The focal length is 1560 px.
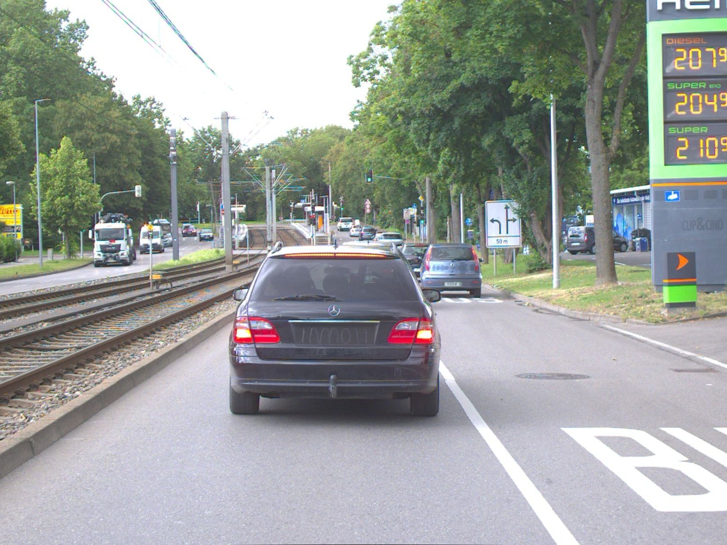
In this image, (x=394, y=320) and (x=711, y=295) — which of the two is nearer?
(x=394, y=320)

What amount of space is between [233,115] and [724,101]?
43.6 metres

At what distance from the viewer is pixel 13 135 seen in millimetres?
66122

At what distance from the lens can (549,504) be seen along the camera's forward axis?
8.99m

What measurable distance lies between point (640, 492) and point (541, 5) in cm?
2665

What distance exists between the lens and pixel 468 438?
12048mm

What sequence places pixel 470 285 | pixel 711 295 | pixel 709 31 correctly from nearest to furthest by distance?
pixel 711 295 < pixel 709 31 < pixel 470 285

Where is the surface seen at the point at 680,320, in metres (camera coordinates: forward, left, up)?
(27.37, -5.56, -0.84)

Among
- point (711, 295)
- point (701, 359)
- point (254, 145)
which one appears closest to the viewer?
point (701, 359)

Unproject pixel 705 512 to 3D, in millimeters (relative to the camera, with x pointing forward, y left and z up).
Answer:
(8819, -1938, -1347)

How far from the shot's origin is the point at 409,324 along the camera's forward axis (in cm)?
1207

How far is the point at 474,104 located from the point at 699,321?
24.0m

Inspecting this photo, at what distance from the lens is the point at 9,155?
65906mm

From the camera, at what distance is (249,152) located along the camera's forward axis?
7283 centimetres

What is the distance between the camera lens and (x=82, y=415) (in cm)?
1219

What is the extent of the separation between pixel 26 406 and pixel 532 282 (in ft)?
114

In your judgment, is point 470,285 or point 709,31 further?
point 470,285

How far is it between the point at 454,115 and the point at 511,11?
17755mm

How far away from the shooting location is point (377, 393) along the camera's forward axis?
12124 millimetres

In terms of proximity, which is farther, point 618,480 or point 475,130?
point 475,130

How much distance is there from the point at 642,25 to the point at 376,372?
87.0 feet

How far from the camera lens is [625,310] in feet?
96.4

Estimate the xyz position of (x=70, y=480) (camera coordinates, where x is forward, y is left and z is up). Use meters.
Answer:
(9.73, 1.83, -1.30)
